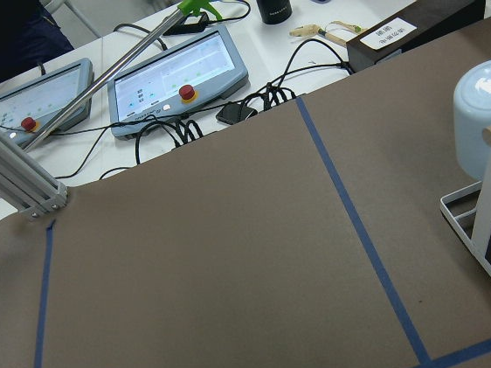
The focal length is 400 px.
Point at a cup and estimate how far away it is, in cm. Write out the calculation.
Pixel: (270, 17)
Edge pixels: (259, 12), (291, 12)
Size in the image = 291 - 259 = 32 px
Physical size ≈ 7.0 cm
Depth = focal length * physical size / size in the image = 400 * 7.0 / 32 = 87.5 cm
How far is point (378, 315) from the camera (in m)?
0.385
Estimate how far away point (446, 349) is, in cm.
35.3
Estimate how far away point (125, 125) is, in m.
0.802
